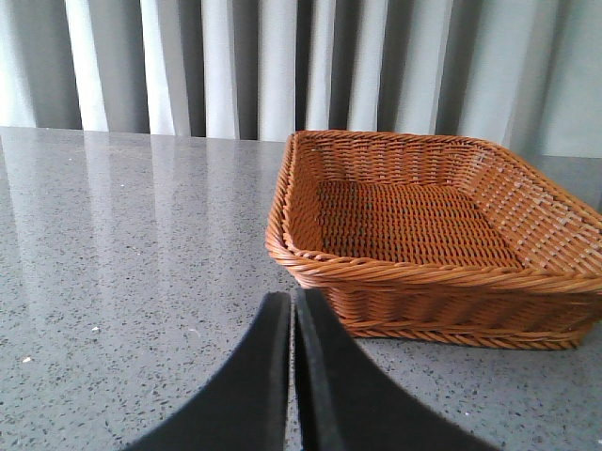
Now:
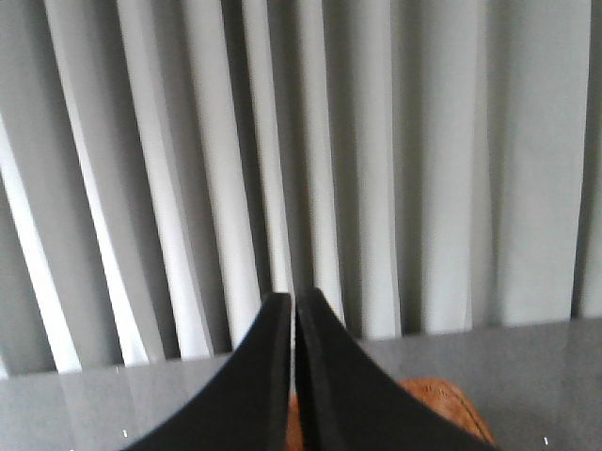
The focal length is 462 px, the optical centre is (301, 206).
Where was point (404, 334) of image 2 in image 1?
hidden
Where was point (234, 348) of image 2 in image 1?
[261, 135]
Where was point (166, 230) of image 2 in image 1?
out of view
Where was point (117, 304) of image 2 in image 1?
[150, 58]
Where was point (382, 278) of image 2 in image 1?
[426, 76]
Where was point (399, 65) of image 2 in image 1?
out of view
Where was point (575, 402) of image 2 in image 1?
out of view
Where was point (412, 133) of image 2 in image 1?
out of view
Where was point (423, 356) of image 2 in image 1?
hidden
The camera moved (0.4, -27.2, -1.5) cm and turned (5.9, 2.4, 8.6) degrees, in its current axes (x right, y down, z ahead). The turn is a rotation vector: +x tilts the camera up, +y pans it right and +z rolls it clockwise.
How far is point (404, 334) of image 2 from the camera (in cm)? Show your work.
Match in image 1: hidden, so can't triangulate
Estimated depth ≈ 83.5 cm
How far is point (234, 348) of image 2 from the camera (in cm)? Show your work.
Match in image 1: (261, 135)
Lens distortion: small
With the camera's turn undone = (261, 135) rotated by (-5.9, -2.4, -8.6) degrees = (235, 191)
Parallax in y = 191 - 348 = -157 px
Pixels from centre = 191 - 206 = -15 px
Depth = (focal length × move down - pixels from centre × move ahead) / parallax = (462 × (-27.2) - (-15) × (-1.5)) / (-157) = (-12566.4 - 22.5) / (-157) = -12588.9 / (-157) = 80.2 cm
